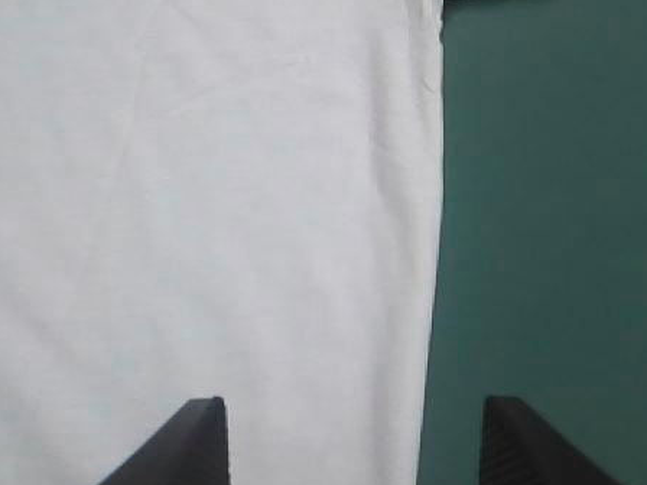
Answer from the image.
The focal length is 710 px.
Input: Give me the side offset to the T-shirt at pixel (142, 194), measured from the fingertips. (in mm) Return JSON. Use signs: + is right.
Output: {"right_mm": -94}
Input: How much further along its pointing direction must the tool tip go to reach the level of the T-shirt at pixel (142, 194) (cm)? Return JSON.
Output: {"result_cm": 22.0}
